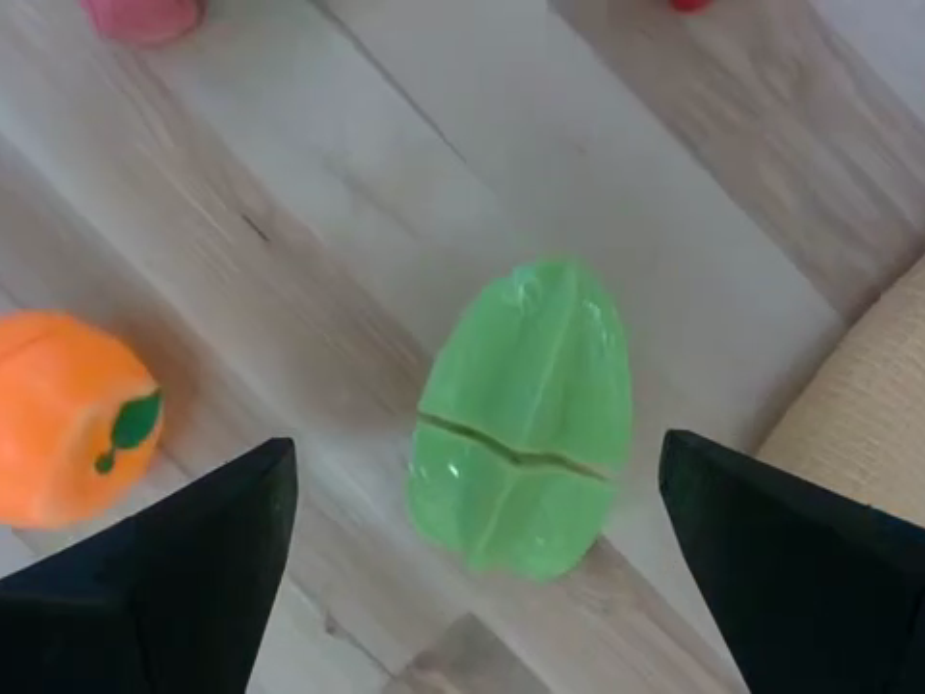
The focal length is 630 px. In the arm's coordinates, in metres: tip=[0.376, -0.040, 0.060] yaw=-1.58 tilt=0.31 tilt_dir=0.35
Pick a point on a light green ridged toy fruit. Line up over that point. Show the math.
Light green ridged toy fruit: at (521, 440)
Going straight down, the gripper lands at: (479, 430)
Offset right in the picture: about 0.009 m
Offset up in the picture: about -0.002 m
Picture right, in the arm's axes = (cos(yaw), sin(yaw)) = (cos(-1.58), sin(-1.58)) = (-0.009, -1.000)
Picture up, in the arm's axes = (-sin(yaw), cos(yaw)) = (1.000, -0.009)
Move = offset right * picture right + offset up * picture up = 0.009 * (-0.009, -1.000) + (-0.002) * (1.000, -0.009) = (-0.002, -0.009) m
New position = tip + move = (0.376, -0.040) + (-0.002, -0.009) = (0.374, -0.049) m
Distance to move = sqrt((-0.002)^2 + (-0.009)^2) = 0.009 m
Lined up before the move (within 0.02 m)? 0.009 < 0.02, so yes
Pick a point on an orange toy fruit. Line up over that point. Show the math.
Orange toy fruit: at (33, 415)
Going straight down, the gripper lands at: (479, 430)
Offset right in the picture: about -0.100 m
Offset up in the picture: about 0.003 m
Picture right, in the arm's axes = (cos(yaw), sin(yaw)) = (cos(-1.58), sin(-1.58)) = (-0.009, -1.000)
Picture up, in the arm's axes = (-sin(yaw), cos(yaw)) = (1.000, -0.009)
Move = offset right * picture right + offset up * picture up = -0.100 * (-0.009, -1.000) + 0.003 * (1.000, -0.009) = (0.004, 0.100) m
New position = tip + move = (0.376, -0.040) + (0.004, 0.100) = (0.380, 0.060) m
Distance to move = sqrt(0.004^2 + 0.100^2) = 0.100 m
Lined up before the move (within 0.02 m)? 0.100 >= 0.02, so no
